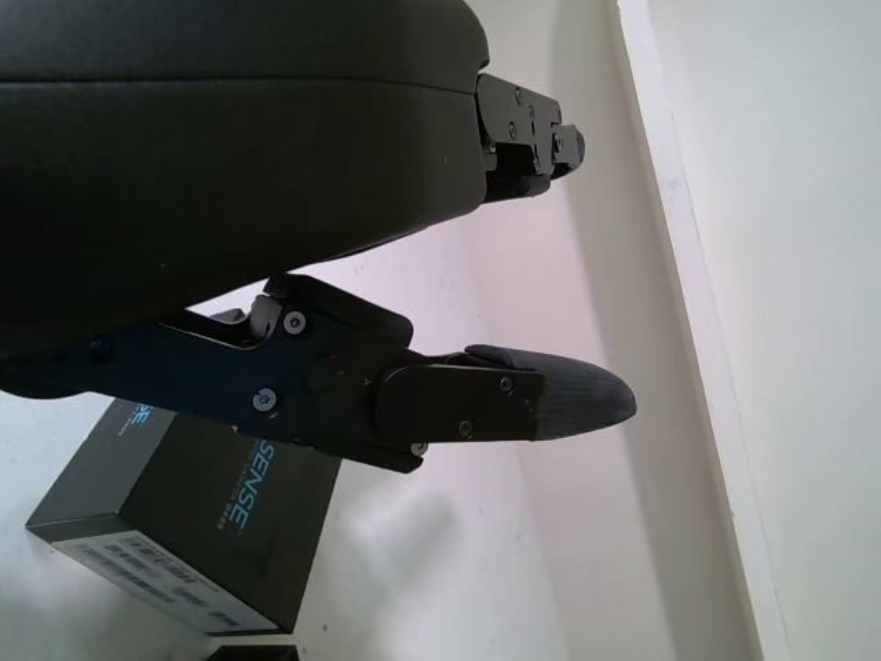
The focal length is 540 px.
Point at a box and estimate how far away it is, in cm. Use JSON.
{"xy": [197, 515], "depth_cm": 15.4}
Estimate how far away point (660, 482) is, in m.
0.509
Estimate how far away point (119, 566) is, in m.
0.157
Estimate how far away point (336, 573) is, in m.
0.275
